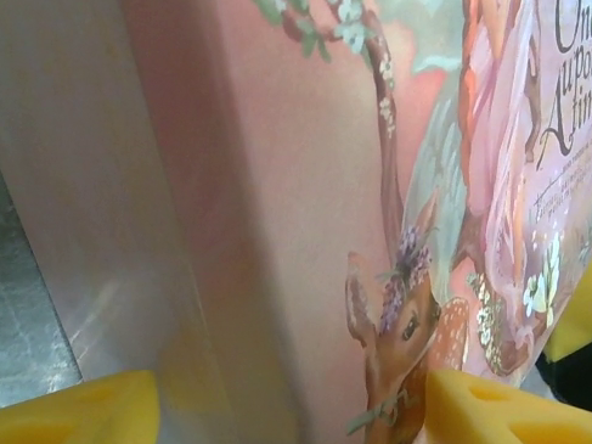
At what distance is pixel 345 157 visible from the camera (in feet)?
0.202

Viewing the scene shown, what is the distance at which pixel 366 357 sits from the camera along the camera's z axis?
0.072 meters

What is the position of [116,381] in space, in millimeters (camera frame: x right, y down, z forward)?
(-32, 28, 83)

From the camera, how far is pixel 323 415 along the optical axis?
0.065 m

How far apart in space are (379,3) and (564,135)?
0.109 meters

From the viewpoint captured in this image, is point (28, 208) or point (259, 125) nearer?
point (259, 125)

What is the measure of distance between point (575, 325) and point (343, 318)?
236 millimetres

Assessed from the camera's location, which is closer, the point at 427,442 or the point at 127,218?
the point at 127,218

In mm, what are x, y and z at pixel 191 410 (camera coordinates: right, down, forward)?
(-18, 32, 80)

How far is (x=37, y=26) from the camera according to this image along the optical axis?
0.065 metres

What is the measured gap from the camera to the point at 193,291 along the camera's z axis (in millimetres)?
64

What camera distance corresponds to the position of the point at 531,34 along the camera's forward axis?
0.358 feet

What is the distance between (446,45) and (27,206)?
8.9cm

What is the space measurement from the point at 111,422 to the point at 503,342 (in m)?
0.098

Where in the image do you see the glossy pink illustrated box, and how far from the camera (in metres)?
(299, 166), 0.056 metres

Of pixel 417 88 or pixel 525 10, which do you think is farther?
pixel 525 10

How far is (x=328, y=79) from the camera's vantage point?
57mm

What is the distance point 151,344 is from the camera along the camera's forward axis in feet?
0.266
